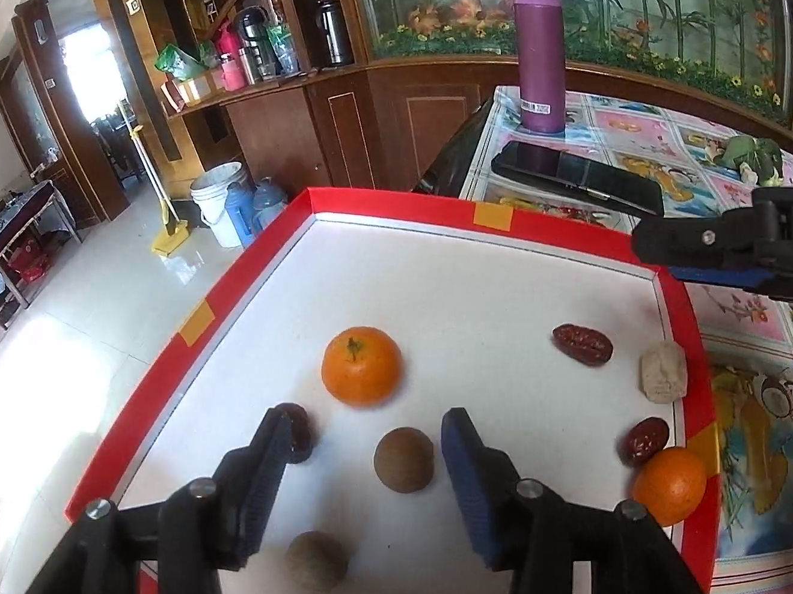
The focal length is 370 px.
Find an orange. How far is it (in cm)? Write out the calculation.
Position in the image: (361, 372)
Endpoints: (321, 366), (402, 366)
Size in pixels = 402 − 321 = 81 px
Real size ≈ 3.4 cm
Depth = focal length × real size ÷ size in pixels = 370 × 3.4 ÷ 81 = 15.5 cm
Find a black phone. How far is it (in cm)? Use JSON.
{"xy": [565, 174], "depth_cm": 28.0}
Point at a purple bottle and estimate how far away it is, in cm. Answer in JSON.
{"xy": [541, 104], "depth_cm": 36.5}
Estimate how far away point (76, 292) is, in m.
2.010
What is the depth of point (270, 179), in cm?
142.1
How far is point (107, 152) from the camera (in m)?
2.734
